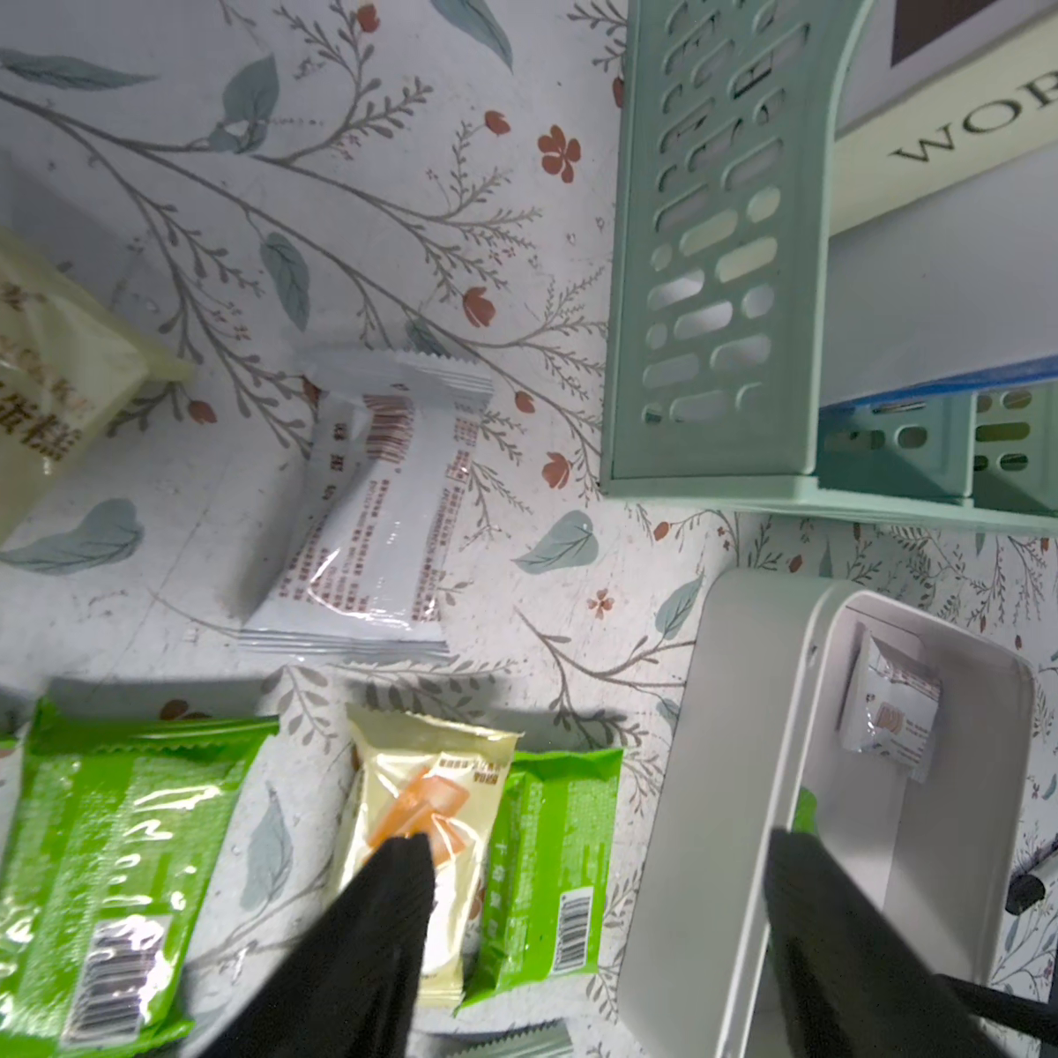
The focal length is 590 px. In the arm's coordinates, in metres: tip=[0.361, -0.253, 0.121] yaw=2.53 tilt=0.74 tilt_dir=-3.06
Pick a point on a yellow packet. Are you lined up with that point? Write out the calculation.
Yellow packet: at (427, 805)
Going straight down, the gripper lands at: (400, 706)
Gap right in the image ~ 0.004 m
Gap up in the image ~ -0.025 m
Image right, in the arm's axes = (cos(yaw), sin(yaw)) = (cos(2.53), sin(2.53)) = (-0.819, 0.574)
Image up, in the arm's axes = (-sin(yaw), cos(yaw)) = (-0.574, -0.819)
Move = gap right * image right + gap up * image up = 0.004 * (-0.819, 0.574) + (-0.025) * (-0.574, -0.819) = (0.011, 0.023) m
Target = tip + move = (0.361, -0.253) + (0.011, 0.023) = (0.372, -0.230) m
Length of the move = sqrt(0.011**2 + 0.023**2) = 0.025 m
Lined up (within 0.02 m)? 0.025 >= 0.02, so no
